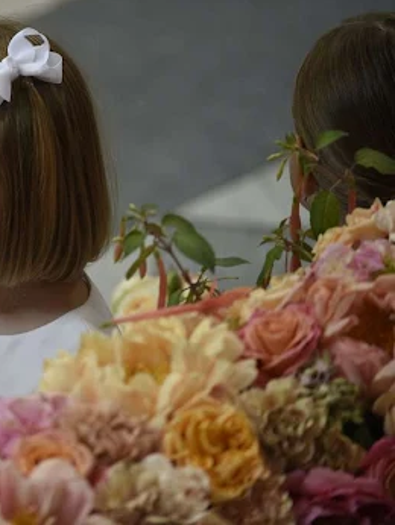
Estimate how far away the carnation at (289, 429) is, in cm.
176.8
